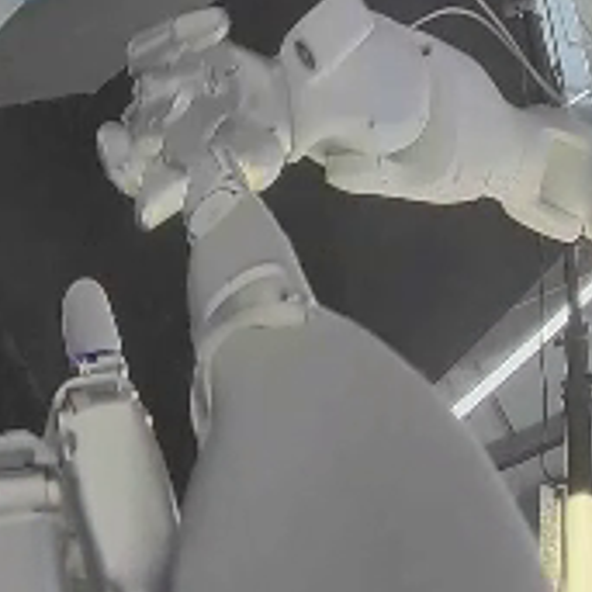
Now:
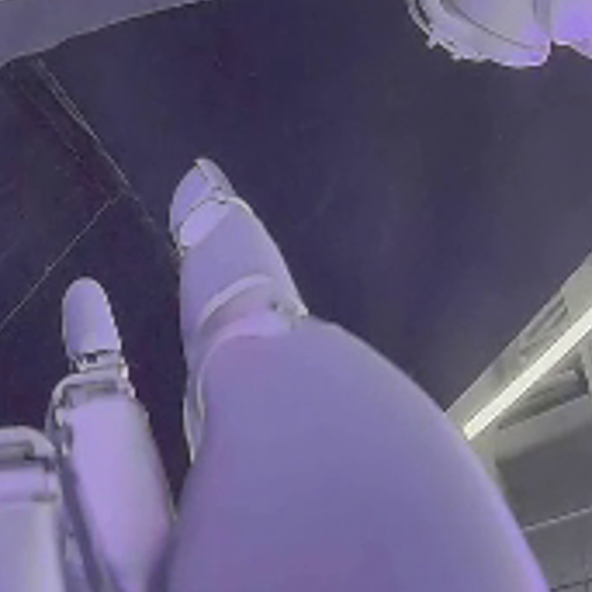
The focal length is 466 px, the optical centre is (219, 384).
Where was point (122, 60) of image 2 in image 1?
out of view
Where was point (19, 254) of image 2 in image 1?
out of view
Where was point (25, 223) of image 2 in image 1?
out of view
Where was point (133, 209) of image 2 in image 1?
out of view
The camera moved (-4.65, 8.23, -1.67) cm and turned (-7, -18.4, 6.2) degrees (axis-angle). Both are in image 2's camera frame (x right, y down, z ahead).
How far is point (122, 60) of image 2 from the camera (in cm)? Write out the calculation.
Same point in image 1: out of view, so can't triangulate
Estimated depth ≈ 87.5 cm
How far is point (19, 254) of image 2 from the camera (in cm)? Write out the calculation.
Same point in image 1: out of view, so can't triangulate
Estimated depth ≈ 79.1 cm
